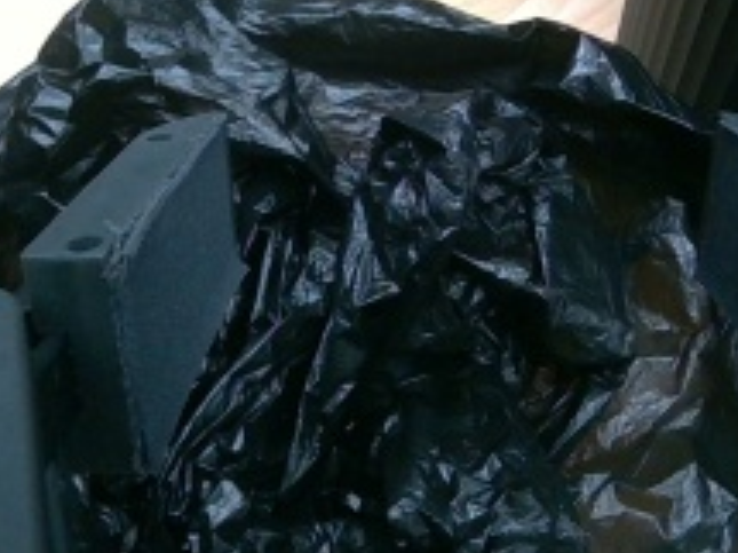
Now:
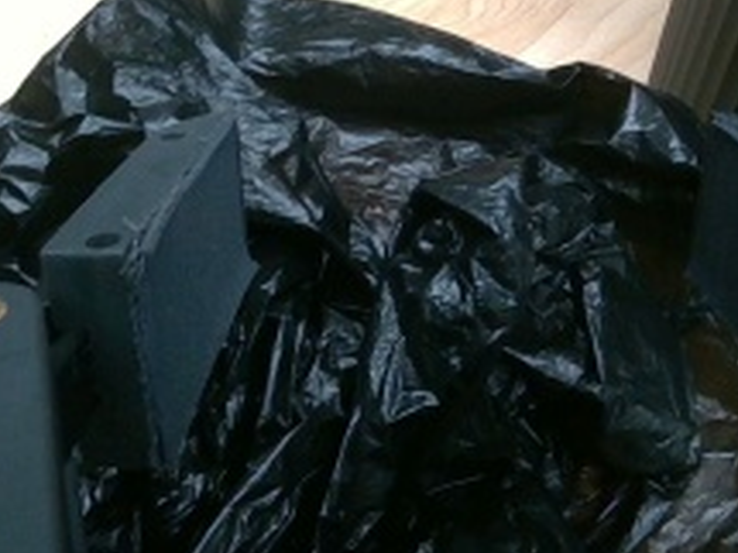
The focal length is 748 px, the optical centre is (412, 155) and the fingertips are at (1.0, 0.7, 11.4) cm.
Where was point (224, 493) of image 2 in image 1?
[223, 369]
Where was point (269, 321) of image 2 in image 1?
[261, 234]
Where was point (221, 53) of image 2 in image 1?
[219, 14]
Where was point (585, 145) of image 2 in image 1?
[540, 89]
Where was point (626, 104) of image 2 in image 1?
[575, 52]
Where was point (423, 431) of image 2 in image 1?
[390, 319]
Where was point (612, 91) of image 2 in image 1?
[564, 41]
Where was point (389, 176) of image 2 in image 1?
[371, 125]
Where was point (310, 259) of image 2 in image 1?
[299, 189]
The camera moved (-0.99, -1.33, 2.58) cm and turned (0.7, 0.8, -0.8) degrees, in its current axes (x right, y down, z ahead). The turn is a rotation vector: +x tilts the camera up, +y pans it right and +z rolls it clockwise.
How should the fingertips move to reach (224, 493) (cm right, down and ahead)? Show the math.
In image 1: (223, 369)
Lens distortion: small
With the camera's turn undone = (223, 369) rotated by (-0.7, -0.8, 0.8) degrees = (208, 377)
Shift in y = 377 - 493 = -116 px
Pixels from centre = 377 - 155 = 222 px
Depth = (focal length * move down - pixels from centre * move ahead) / shift = (748 * (-1.33) - 222 * 2.58) / (-116) = (-994.84 - 572.76) / (-116) = -1567.6 / (-116) = 13.5 cm
Right of the camera = (x - centre x) * depth / focal length = (224 - 412) * 13.5 / 748 = -3.4 cm
Down from the camera = (y - centre y) * depth / focal length = (493 - 155) * 13.5 / 748 = 6.1 cm
From the fingertips = (right, down, depth) - fingertips = (-3.4, 6.1, 13.5) - (1.0, 0.7, 11.4) = (-4.4, 5.4, 2.1) cm
Would the fingertips close on that exact spot? no
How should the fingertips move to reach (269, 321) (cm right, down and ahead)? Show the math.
In image 1: (261, 234)
Lens distortion: small
With the camera's turn undone = (261, 234) rotated by (-0.7, -0.8, 0.8) degrees = (249, 241)
Shift in y = 241 - 321 = -80 px
Pixels from centre = 241 - 155 = 86 px
Depth = (focal length * move down - pixels from centre * move ahead) / shift = (748 * (-1.33) - 86 * 2.58) / (-80) = (-994.84 - 221.88) / (-80) = -1216.72 / (-80) = 15.2 cm
Right of the camera = (x - centre x) * depth / focal length = (269 - 412) * 15.2 / 748 = -2.9 cm
Down from the camera = (y - centre y) * depth / focal length = (321 - 155) * 15.2 / 748 = 3.4 cm
From the fingertips = (right, down, depth) - fingertips = (-2.9, 3.4, 15.2) - (1.0, 0.7, 11.4) = (-3.9, 2.7, 3.8) cm
Would the fingertips close on that exact spot? no
